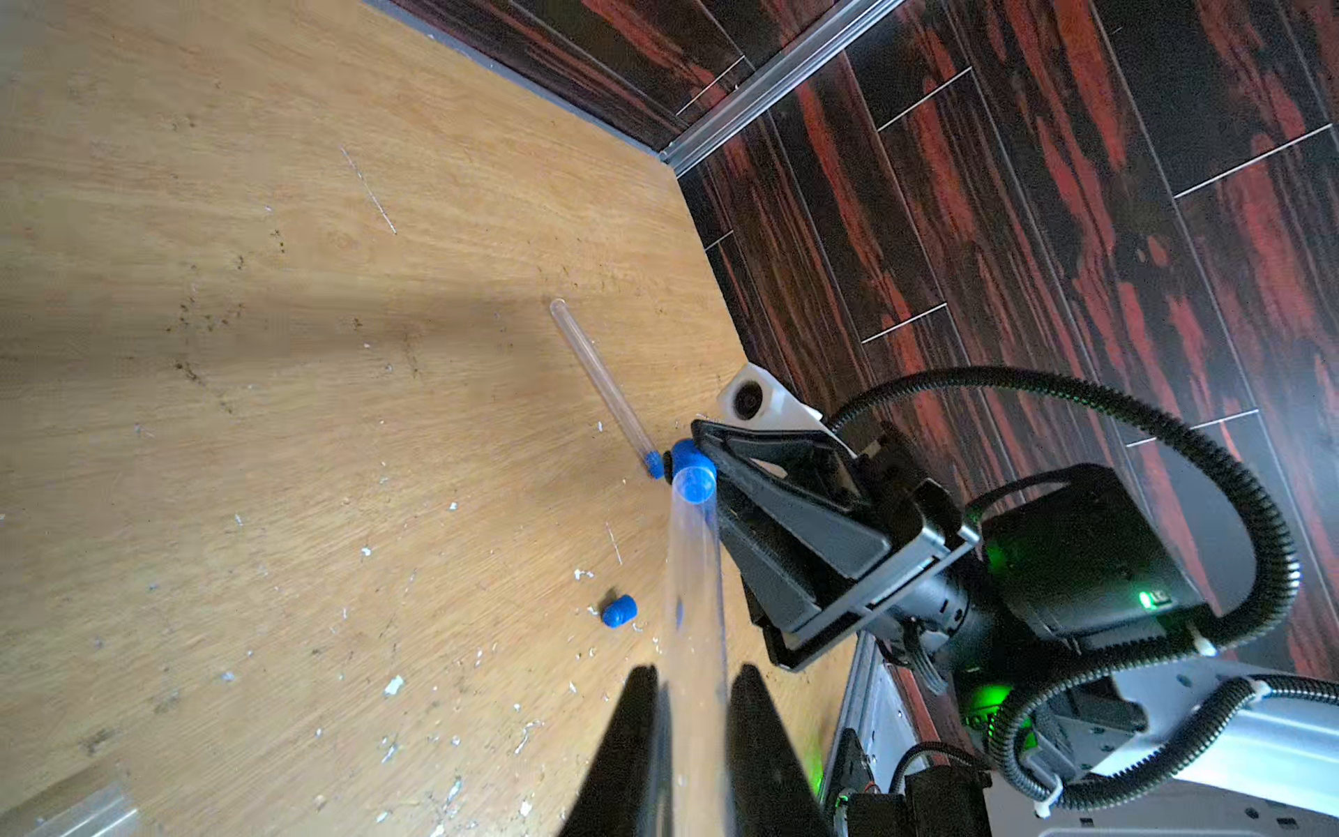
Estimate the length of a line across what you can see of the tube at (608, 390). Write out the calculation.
True span ≈ 16.4 cm
Endpoints: (553, 300), (662, 476)
Span in the image = √((662 - 553)² + (476 - 300)²) = 207 px
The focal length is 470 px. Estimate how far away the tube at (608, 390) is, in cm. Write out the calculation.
Distance from the camera = focal length · true span / span in the image = 470 · 16.4 / 207 = 37.2 cm
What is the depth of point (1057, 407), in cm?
57.2
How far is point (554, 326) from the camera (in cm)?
37.3
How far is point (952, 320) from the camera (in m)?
0.603
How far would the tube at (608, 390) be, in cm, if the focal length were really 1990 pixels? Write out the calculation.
Distance from the camera = focal length · true span / span in the image = 1990 · 16.4 / 207 = 157.7 cm
